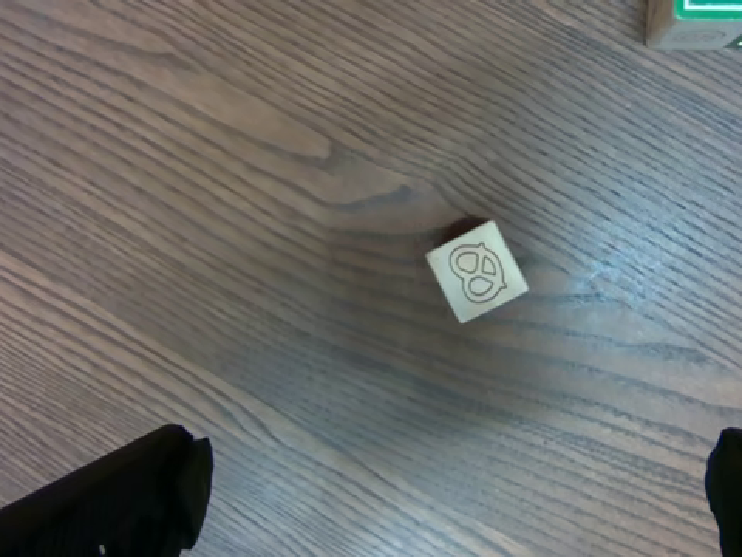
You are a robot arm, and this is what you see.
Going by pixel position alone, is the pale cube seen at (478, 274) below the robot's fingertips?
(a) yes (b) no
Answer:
(b)
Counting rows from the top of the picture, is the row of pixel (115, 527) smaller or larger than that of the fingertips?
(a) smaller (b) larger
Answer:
(b)
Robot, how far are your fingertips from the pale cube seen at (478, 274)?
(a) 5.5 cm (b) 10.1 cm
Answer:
(b)
